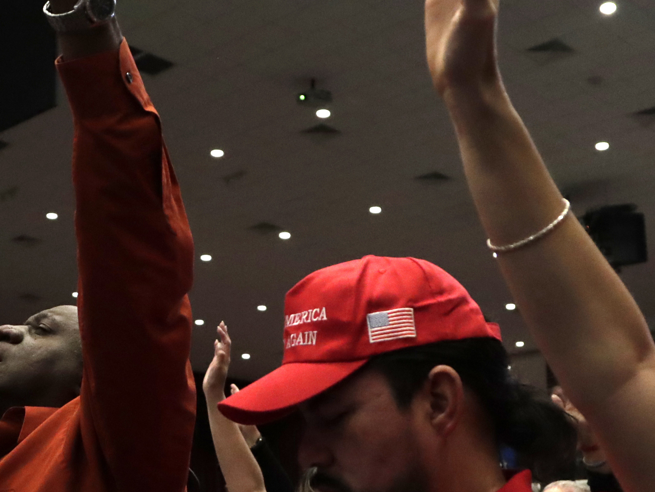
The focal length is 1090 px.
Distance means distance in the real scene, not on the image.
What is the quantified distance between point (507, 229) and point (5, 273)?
15.0 meters

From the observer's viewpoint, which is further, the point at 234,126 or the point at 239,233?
the point at 239,233

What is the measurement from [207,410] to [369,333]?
6.21 feet

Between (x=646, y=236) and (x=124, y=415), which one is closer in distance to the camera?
(x=124, y=415)

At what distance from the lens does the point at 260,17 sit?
28.7ft

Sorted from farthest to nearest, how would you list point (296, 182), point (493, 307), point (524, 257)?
point (493, 307) → point (296, 182) → point (524, 257)

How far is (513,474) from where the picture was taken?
145 centimetres

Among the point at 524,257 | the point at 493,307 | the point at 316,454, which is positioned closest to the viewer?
the point at 524,257

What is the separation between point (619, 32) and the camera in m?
8.89

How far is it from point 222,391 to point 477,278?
12.5 m

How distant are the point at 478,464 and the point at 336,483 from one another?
0.64 feet

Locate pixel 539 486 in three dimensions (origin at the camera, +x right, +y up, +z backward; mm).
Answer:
(892, -1011, -4557)

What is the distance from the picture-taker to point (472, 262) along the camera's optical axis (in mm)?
14879

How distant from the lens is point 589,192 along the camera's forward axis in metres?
12.3

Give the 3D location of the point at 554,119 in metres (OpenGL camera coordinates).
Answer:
(2.17, 1.20, -10.43)

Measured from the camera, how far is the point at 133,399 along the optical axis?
4.92ft

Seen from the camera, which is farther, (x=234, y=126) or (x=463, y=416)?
(x=234, y=126)

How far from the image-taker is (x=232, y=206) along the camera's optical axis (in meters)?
12.8

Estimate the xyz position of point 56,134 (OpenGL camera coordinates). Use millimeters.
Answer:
(-2616, 1072, -10659)

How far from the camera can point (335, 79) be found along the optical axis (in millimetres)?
9697

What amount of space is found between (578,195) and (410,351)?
1135 cm

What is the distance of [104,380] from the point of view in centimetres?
148

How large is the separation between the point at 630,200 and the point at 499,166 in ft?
39.2
